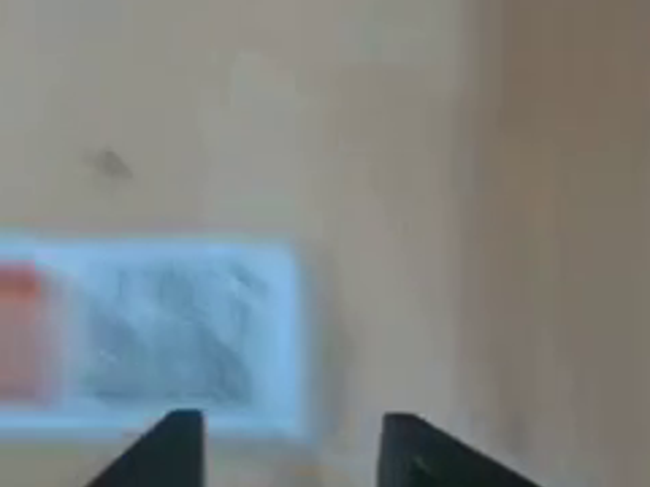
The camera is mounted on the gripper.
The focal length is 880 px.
Prompt: What's the distance from my viewpoint to the surface at (166, 307) in cm? Answer in JSON.
Response: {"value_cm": 13.4}

Prompt: What's the depth to the surface at (394, 366) in cm? Answer in JSON.
Response: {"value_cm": 13.6}

Prompt: The surface at (312, 458) closer than the surface at (586, 36)? Answer in JSON.
Response: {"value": true}

Prompt: Of the surface at (543, 36) and the surface at (494, 442), which one is farther from the camera? Answer in JSON.
Response: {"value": "surface at (543, 36)"}

Prompt: please estimate depth for the surface at (453, 336)
Report lengths in cm. Answer in JSON.
Response: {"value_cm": 13.9}

Prompt: How far is the surface at (453, 336) located from the surface at (586, 36) in cm? Answer in JSON.
Response: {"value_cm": 6.0}

Prompt: Determine the distance from the surface at (166, 307) to the surface at (543, 36). Report lengths in cm. Answer in JSON.
Response: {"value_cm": 8.0}

